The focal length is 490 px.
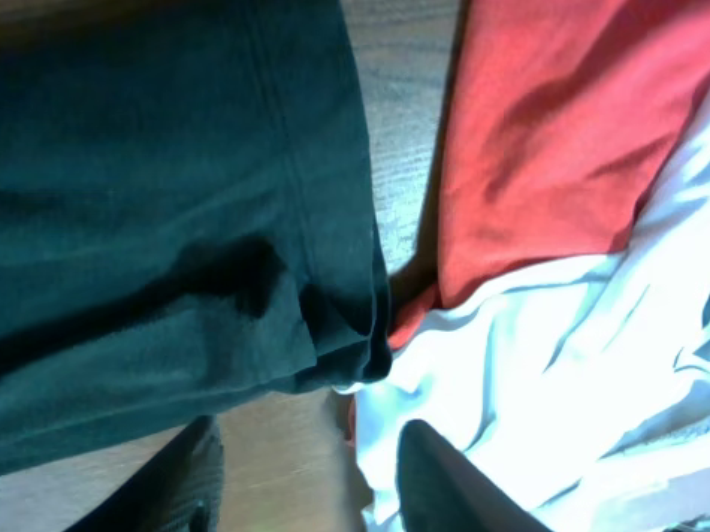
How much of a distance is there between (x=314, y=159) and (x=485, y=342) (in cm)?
10.5

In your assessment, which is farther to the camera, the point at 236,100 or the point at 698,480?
the point at 698,480

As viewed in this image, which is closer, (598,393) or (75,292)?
(75,292)

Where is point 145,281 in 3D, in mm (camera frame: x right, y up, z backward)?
(-74, -6, -166)

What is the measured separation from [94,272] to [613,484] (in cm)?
32.6

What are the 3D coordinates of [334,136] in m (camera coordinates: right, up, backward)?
(-0.007, 0.041, -0.155)

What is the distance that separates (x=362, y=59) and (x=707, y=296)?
8.05 inches

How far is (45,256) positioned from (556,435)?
0.25m

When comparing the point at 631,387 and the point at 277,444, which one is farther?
the point at 631,387

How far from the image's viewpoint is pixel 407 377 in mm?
206

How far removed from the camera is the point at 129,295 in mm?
167

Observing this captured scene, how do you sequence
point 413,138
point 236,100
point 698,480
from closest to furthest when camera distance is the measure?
point 236,100 → point 413,138 → point 698,480

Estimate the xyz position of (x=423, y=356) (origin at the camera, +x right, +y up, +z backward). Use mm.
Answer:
(27, -37, -200)

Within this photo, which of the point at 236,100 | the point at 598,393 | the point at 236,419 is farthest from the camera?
the point at 598,393

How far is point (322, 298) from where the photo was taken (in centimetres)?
18.3

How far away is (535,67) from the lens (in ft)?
0.52

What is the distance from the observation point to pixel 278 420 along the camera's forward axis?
22.9cm

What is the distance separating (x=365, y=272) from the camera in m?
0.18

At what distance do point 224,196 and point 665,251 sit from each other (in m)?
0.17

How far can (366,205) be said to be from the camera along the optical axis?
0.17 meters

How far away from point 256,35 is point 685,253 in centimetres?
17.9

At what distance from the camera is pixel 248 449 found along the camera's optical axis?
23.4cm

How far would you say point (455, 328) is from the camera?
0.19 metres
